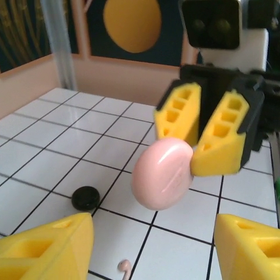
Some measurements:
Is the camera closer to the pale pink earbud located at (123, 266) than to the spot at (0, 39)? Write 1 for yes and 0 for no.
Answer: 1
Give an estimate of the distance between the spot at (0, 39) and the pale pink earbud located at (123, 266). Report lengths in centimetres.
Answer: 61.8 centimetres
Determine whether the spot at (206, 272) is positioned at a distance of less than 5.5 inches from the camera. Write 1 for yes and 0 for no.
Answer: 0
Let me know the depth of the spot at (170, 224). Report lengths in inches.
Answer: 14.9 inches
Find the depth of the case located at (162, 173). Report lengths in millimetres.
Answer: 136 millimetres
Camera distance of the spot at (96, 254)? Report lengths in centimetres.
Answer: 33.9 centimetres
